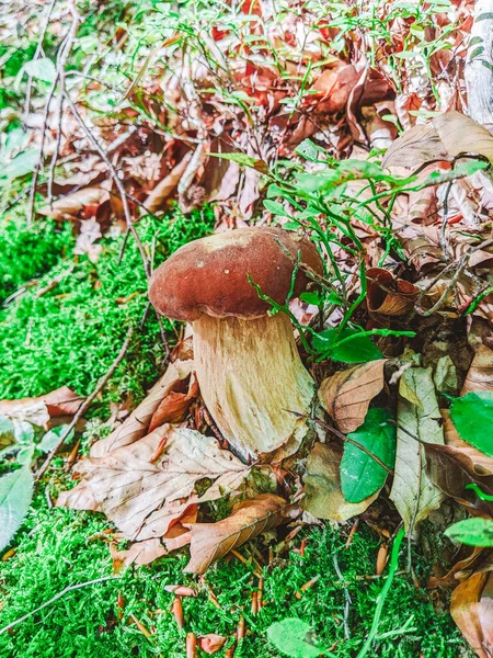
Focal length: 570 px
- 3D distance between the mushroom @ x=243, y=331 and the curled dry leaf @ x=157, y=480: 3.4 inches
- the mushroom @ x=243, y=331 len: 4.0 inches
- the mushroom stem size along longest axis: 2.7 inches
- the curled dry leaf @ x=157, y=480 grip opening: 1.8 inches
